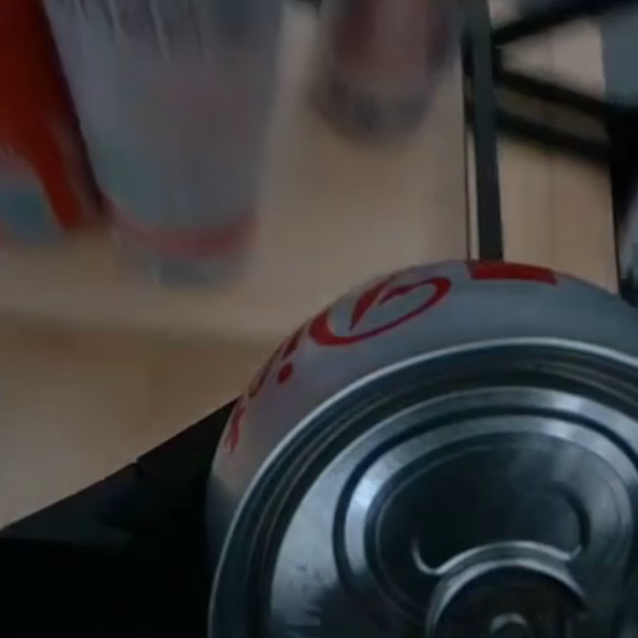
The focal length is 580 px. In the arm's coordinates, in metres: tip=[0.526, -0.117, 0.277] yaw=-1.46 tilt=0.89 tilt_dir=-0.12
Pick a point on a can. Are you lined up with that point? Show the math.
Can: pixel (509, 460)
Going straight down, the gripper lands at: (449, 421)
Error right in the image: about -0.008 m (measured in the arm's xy plane; from this camera angle, the point appears right of the landing spot)
Error up in the image: about -0.018 m
Image right, in the arm's axes = (cos(yaw), sin(yaw)) = (cos(-1.46), sin(-1.46)) = (0.111, -0.994)
Image up, in the arm's axes = (-sin(yaw), cos(yaw)) = (0.994, 0.111)
Move = error right * image right + error up * image up = -0.008 * (0.111, -0.994) + (-0.018) * (0.994, 0.111) = (-0.019, 0.006) m
Target = tip + move = (0.526, -0.117) + (-0.019, 0.006) = (0.507, -0.111) m
Distance to move = sqrt((-0.019)^2 + 0.006^2) = 0.01992 m
Lined up (within 0.02 m)? 0.01992 < 0.02, so yes
